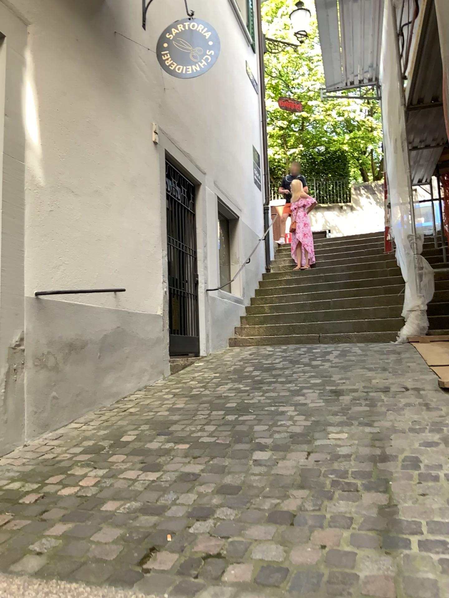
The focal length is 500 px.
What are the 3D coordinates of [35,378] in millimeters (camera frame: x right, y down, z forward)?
(-1138, 486, 2982)

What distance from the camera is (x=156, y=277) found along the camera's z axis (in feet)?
15.3

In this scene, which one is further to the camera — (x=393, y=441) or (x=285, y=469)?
(x=393, y=441)

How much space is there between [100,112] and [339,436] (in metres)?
3.02

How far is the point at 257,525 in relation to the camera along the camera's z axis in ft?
5.44

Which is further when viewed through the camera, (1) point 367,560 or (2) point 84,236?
(2) point 84,236

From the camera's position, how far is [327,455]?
7.41ft

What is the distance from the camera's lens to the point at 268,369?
4645 millimetres

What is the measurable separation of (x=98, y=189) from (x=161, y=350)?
165 cm

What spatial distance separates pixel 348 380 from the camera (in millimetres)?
3785

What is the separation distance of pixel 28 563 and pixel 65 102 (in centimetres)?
296

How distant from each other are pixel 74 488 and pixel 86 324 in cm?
160

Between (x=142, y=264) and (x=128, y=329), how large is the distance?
635 mm

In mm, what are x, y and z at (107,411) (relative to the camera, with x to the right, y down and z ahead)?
(-822, 795, 3480)

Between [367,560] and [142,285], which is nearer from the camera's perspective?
[367,560]

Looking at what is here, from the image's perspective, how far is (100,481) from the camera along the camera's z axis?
2.18m

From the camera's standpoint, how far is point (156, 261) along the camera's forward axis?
15.4ft

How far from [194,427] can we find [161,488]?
87 cm

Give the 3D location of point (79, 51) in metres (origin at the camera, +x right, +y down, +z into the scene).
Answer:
(-1.08, -1.82, 3.69)

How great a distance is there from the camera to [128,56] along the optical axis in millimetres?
4426

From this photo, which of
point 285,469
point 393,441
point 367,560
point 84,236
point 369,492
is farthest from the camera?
point 84,236

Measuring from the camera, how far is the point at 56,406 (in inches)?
124

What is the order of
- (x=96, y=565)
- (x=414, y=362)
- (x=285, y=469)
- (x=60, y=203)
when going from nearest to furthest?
(x=96, y=565), (x=285, y=469), (x=60, y=203), (x=414, y=362)
